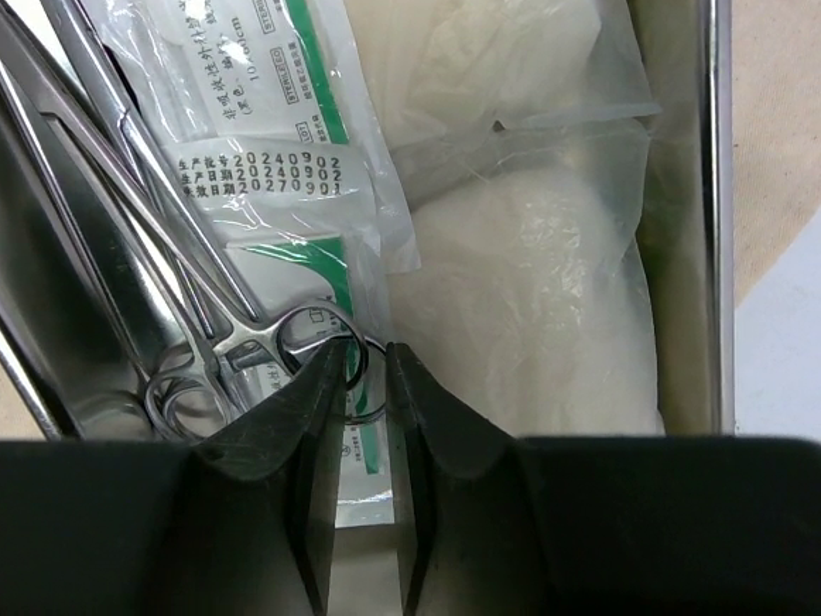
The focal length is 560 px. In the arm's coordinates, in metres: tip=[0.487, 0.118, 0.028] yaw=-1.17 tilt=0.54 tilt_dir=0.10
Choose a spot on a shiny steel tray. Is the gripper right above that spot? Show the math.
Shiny steel tray: at (687, 219)
Where the gripper would land: (355, 345)
Offset right in the image ≈ 0.078 m
Offset up in the image ≈ 0.036 m
Image right, in the arm's axes = (cos(yaw), sin(yaw)) = (cos(-1.17), sin(-1.17)) = (0.390, -0.921)
Image up, in the arm's axes = (-sin(yaw), cos(yaw)) = (0.921, 0.390)
Move = offset right · image right + offset up · image up = 0.078 · (0.390, -0.921) + 0.036 · (0.921, 0.390) = (0.064, -0.058) m
Goal = tip + move = (0.487, 0.118) + (0.064, -0.058) = (0.551, 0.060) m
Length of the move = √(0.064² + (-0.058)²) = 0.086 m
Lined up (within 0.02 m)? 0.086 ≥ 0.02, so no
